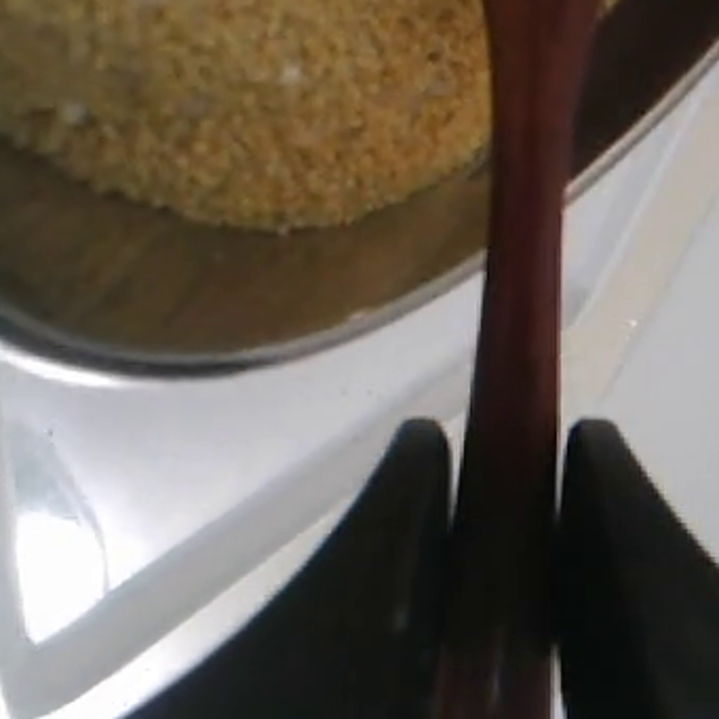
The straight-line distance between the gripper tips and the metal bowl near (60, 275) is 2.2 in.
